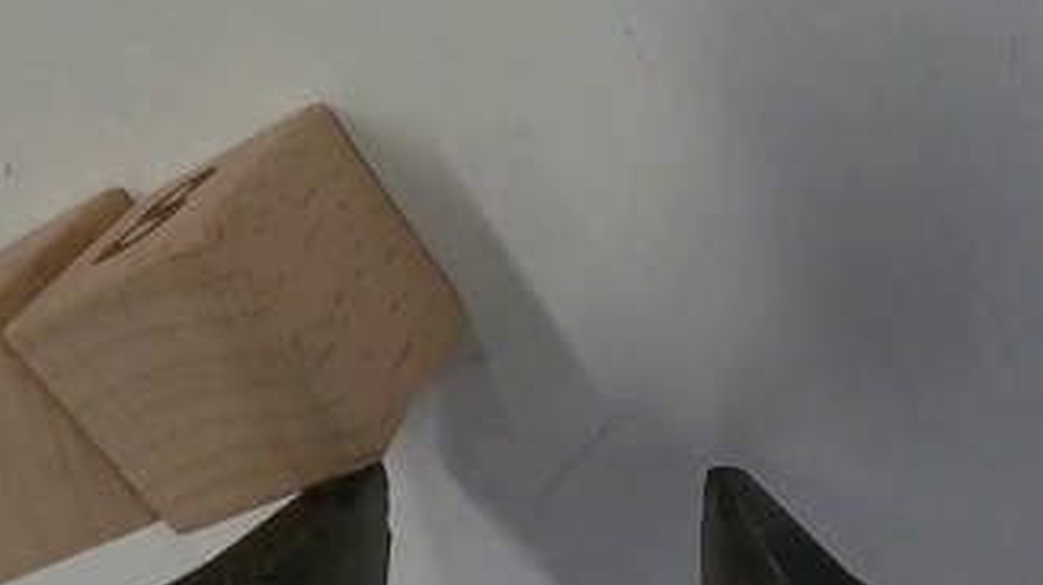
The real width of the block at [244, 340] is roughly 4.0 cm.
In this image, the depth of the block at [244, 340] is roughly 12.1 cm.
